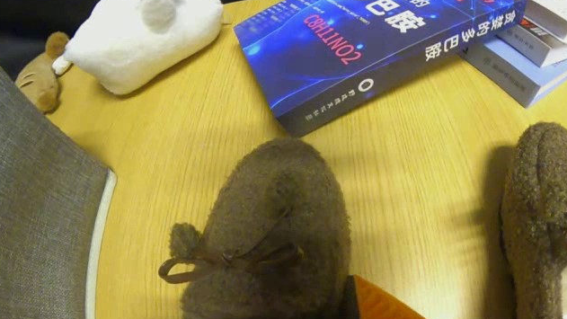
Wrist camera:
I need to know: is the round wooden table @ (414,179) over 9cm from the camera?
yes

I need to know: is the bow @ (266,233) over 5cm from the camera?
yes

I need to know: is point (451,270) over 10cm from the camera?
yes

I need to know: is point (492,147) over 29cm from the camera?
no

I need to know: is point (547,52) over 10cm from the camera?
yes

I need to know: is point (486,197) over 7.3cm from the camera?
yes

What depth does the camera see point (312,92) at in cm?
It's roughly 21.0cm from the lens.

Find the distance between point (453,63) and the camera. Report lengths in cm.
I'd say 26.9cm.

